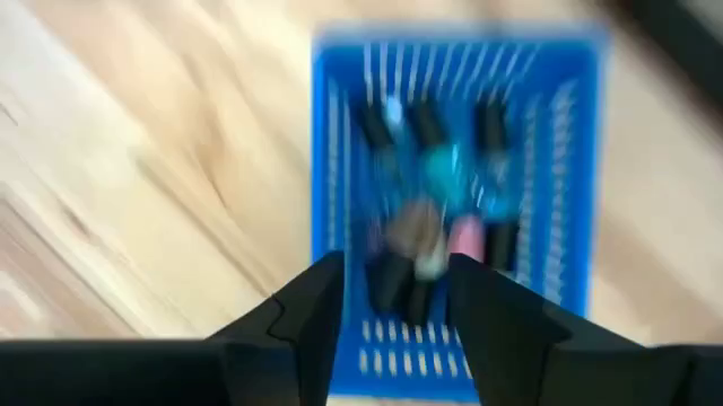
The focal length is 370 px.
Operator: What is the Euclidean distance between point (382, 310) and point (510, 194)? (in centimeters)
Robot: Around 9.0 centimeters, point to point.
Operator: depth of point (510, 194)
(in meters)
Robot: I'd say 0.191 meters.
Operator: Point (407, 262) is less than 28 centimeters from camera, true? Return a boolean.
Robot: true
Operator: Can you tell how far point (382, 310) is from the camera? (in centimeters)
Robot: It's roughly 18.4 centimeters from the lens.
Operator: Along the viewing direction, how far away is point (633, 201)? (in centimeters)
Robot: It's 19.8 centimeters away.
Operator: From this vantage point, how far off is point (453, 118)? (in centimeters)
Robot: Roughly 19.6 centimeters.
